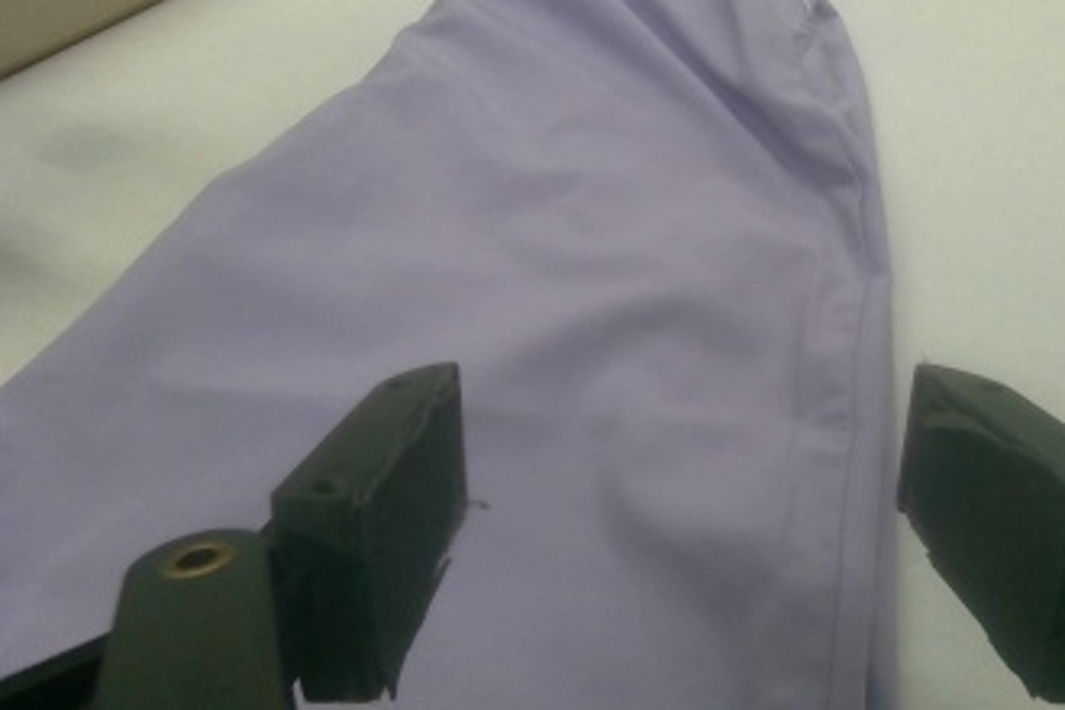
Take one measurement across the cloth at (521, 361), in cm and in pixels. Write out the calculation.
Actual size ≈ 23.1 cm
Endpoints: (33, 361), (889, 361)
Size in the image = 889 - 33 = 856 px
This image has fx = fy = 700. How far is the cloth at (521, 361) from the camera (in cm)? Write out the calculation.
Depth = focal length * actual size / size in the image = 700 * 23.1 / 856 = 18.9 cm
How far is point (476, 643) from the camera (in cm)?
14.7
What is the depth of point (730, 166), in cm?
22.1
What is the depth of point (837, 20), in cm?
27.7
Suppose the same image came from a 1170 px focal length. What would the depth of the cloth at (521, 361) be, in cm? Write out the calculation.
Depth = focal length * actual size / size in the image = 1170 * 23.1 / 856 = 31.6 cm
